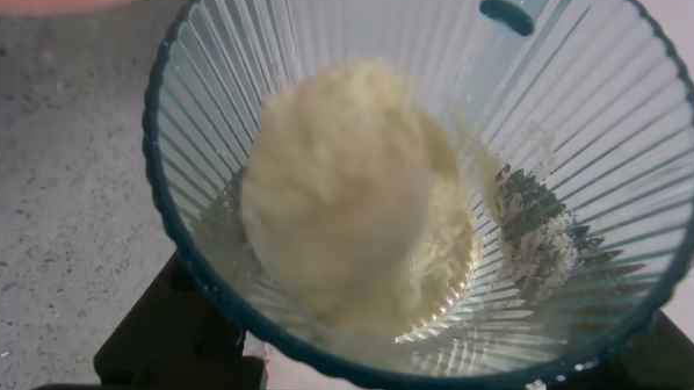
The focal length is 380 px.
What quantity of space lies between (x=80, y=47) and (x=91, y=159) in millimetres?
60

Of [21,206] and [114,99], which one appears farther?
[114,99]

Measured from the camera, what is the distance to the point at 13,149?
0.160 meters

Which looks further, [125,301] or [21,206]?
[125,301]

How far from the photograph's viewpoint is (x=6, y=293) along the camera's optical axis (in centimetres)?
18.5

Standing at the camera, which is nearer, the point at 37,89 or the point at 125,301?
the point at 37,89

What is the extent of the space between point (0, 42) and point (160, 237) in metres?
0.188

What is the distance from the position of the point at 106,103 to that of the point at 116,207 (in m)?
0.071

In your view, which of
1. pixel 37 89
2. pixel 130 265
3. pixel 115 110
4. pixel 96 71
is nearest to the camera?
pixel 37 89

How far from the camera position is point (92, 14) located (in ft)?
0.556

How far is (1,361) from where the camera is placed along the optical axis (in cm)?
19.9

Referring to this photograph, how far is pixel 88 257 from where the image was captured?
0.757 ft

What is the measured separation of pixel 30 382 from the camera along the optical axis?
22.5 centimetres

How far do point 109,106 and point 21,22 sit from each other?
6.0 cm

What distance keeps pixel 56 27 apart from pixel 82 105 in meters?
0.039

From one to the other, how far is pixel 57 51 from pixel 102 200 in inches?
3.62

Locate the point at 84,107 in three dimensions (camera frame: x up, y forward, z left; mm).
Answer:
(43, 185, 129)

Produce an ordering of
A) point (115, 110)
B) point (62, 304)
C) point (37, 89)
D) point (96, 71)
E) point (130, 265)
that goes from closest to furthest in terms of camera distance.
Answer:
point (37, 89)
point (96, 71)
point (115, 110)
point (62, 304)
point (130, 265)

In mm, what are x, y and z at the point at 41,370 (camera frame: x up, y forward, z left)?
(-108, 230, 187)

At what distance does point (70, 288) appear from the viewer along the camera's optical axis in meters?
0.226

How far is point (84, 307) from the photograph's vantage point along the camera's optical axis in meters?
0.244

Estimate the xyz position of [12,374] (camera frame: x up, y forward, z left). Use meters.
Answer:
(-0.100, 0.210, 0.186)

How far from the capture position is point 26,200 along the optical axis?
17.5cm
